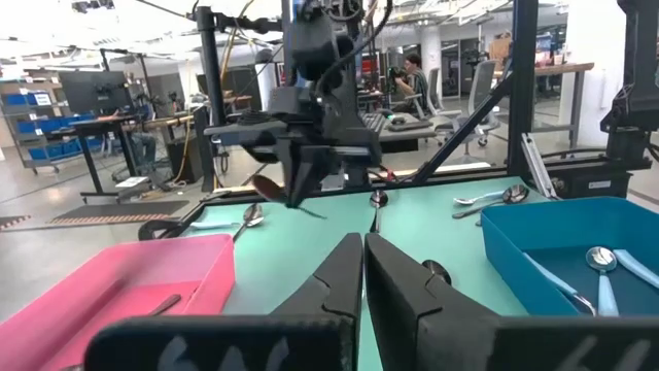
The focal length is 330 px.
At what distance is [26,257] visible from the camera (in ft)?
8.987

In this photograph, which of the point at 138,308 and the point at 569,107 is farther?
the point at 569,107

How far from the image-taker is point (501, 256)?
40.2 centimetres

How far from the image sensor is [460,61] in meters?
4.498

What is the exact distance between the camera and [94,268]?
17.49 inches

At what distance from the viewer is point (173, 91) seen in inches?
178.38

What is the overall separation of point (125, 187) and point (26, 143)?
7.934ft

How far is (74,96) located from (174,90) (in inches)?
49.57

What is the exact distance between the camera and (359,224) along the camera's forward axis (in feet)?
2.025

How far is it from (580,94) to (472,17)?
1742 millimetres

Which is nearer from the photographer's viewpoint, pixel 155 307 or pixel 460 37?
pixel 155 307

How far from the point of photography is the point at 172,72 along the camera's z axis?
446.3 centimetres

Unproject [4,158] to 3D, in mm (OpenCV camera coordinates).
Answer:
(-5070, -467, 5105)

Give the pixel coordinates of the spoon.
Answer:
(271, 189)

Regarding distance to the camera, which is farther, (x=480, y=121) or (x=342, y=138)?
(x=480, y=121)

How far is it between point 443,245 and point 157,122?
14.205ft

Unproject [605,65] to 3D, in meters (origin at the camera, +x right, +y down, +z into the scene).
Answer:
(2.565, -1.154, 3.094)

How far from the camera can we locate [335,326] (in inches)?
1.37
